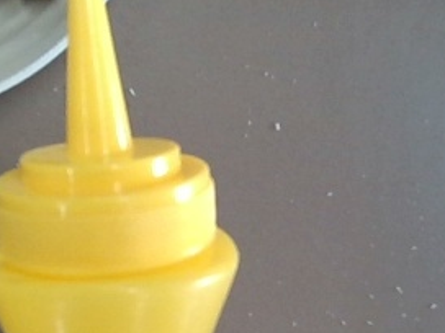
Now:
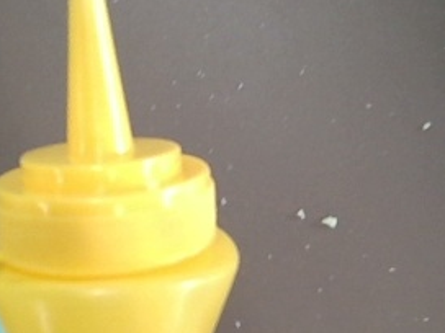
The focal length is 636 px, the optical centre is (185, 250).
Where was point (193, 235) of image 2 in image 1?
moved
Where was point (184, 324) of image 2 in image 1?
moved
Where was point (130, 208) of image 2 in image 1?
moved
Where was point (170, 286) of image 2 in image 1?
moved
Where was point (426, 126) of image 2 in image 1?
out of view
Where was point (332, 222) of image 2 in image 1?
out of view
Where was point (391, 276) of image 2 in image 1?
out of view
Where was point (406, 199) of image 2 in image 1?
out of view
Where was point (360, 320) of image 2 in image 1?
out of view
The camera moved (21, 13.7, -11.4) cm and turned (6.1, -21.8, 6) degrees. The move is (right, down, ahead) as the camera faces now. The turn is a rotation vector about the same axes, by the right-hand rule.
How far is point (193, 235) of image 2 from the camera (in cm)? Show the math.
In image 1: it moved, so can't triangulate
Depth by eye ≈ 10.4 cm
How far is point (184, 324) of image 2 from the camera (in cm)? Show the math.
In image 1: it moved, so can't triangulate
Depth by eye ≈ 10.2 cm
